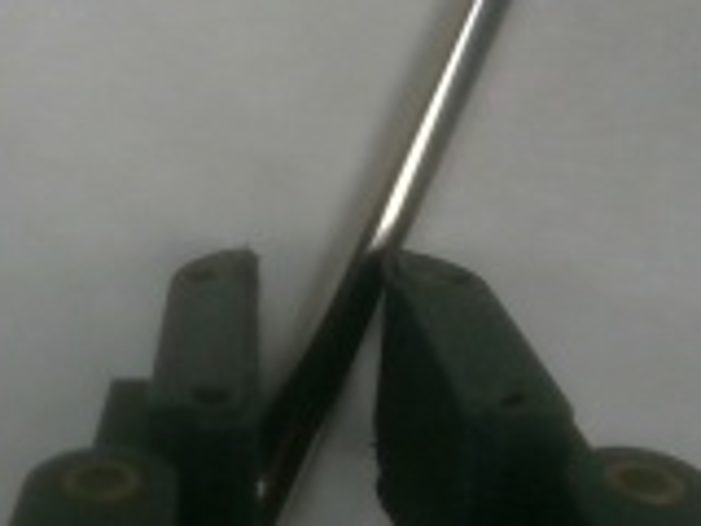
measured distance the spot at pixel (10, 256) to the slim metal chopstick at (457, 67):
56 mm
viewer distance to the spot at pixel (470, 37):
111 mm
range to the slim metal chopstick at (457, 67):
111 mm
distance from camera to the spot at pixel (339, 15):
109 mm
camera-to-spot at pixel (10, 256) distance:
107 mm
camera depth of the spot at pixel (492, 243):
114 mm
